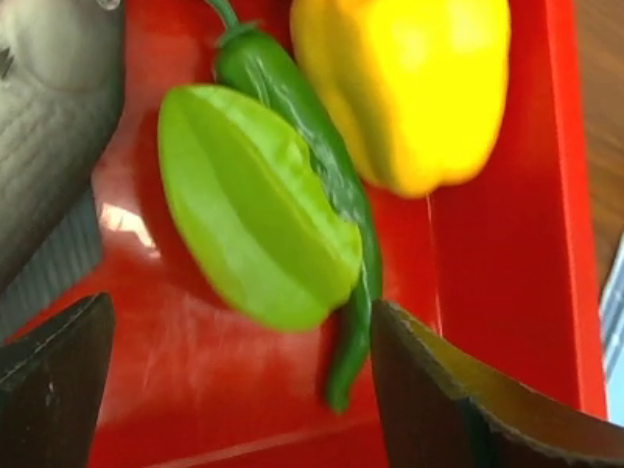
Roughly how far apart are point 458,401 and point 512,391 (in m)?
0.01

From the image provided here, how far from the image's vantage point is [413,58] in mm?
211

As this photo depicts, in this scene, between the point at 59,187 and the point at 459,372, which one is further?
the point at 59,187

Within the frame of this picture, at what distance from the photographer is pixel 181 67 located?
0.24 m

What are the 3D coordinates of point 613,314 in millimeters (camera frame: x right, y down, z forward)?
(162, 43, 337)

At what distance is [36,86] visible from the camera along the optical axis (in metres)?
0.18

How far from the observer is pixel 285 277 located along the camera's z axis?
0.21 meters

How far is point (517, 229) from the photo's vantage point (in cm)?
24.4

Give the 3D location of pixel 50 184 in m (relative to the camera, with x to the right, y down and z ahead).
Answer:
(-0.086, -0.016, 0.193)

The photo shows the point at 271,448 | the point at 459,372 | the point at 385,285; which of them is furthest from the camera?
the point at 385,285

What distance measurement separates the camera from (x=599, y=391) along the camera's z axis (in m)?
0.23

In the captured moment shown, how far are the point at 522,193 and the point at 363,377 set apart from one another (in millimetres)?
105

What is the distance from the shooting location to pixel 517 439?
2.76 inches

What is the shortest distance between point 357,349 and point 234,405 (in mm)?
56

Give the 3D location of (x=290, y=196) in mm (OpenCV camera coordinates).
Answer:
(-8, -13, 208)

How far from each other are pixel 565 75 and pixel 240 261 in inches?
5.30

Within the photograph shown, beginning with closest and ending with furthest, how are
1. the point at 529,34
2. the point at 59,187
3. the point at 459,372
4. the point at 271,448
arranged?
the point at 459,372
the point at 59,187
the point at 529,34
the point at 271,448

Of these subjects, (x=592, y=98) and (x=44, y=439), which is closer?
(x=44, y=439)

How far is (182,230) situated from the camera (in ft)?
0.66

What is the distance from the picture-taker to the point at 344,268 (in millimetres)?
218

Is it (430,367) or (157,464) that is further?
(157,464)

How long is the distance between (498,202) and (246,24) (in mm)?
123

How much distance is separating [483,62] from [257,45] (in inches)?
3.23
